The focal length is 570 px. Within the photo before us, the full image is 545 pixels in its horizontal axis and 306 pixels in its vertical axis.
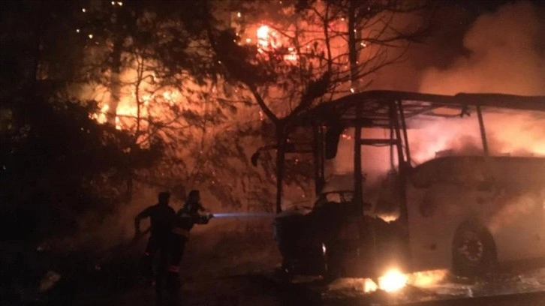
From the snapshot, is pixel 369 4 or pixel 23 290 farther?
pixel 369 4

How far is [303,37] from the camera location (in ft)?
42.8

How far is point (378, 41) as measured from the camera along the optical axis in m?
14.3

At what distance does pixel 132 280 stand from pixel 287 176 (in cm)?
468

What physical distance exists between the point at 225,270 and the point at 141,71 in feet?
14.3

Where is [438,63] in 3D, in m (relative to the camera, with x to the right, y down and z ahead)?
(5.07, -2.75, 17.41)

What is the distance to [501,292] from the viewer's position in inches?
267

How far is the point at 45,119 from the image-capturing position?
965cm

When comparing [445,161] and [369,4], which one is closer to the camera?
[445,161]

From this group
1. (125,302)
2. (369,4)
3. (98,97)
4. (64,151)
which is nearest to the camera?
(125,302)

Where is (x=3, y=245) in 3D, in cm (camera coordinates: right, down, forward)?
(-433, 149, 915)

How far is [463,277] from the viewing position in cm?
766

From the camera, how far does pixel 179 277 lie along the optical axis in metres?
9.53

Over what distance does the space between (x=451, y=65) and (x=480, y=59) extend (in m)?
0.87

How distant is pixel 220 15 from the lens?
12117mm

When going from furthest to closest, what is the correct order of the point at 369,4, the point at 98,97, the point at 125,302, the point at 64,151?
1. the point at 369,4
2. the point at 98,97
3. the point at 64,151
4. the point at 125,302

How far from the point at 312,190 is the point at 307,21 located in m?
3.94

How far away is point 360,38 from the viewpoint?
46.0 ft

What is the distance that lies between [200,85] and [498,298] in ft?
24.5

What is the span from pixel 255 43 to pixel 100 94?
3.45 m

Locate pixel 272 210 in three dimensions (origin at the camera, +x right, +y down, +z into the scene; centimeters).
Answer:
(1, 130, 1283)

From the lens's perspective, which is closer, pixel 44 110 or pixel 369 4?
pixel 44 110

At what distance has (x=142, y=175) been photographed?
11281 millimetres
